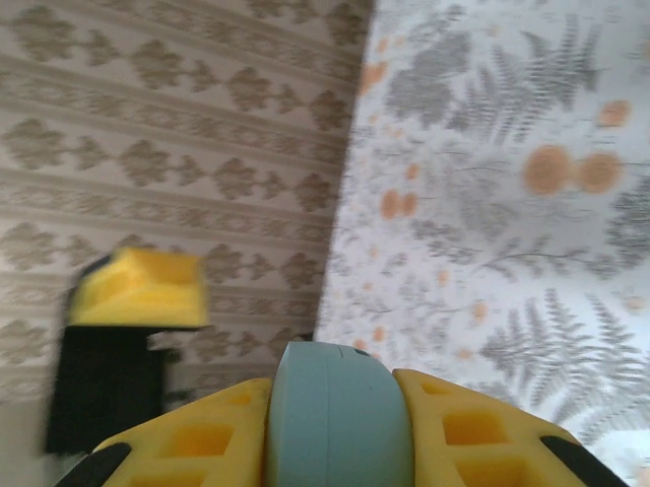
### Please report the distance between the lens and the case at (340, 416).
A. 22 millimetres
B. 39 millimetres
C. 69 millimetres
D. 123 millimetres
C

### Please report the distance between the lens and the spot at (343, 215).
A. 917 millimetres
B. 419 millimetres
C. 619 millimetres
C

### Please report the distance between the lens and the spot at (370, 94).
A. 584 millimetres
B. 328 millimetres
A

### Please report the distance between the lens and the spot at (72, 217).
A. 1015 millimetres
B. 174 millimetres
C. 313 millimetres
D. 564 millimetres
D

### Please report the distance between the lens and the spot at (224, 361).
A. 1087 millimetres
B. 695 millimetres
B

